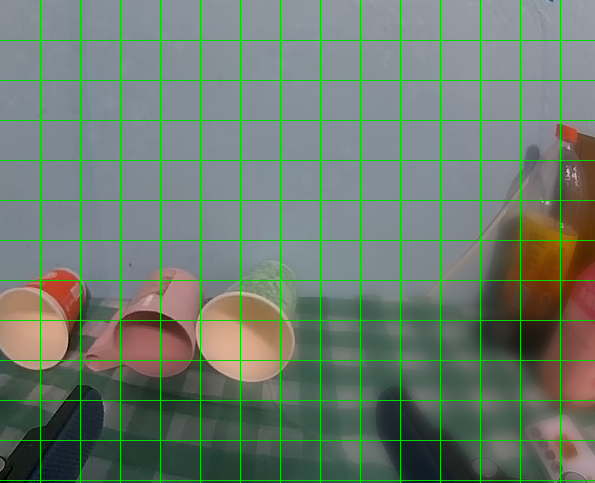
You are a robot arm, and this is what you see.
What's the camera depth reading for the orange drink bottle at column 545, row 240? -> 37.4 centimeters
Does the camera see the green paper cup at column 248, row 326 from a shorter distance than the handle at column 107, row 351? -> no
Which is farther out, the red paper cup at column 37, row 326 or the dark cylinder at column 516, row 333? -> the dark cylinder
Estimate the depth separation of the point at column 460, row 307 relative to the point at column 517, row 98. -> 7.6 centimeters
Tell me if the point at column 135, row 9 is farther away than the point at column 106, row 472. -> yes
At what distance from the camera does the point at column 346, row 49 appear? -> 35.3 centimeters
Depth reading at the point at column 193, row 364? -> 32.3 centimeters
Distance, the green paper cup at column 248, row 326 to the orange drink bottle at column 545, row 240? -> 36.8 centimeters
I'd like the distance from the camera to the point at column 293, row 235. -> 42.3 centimeters
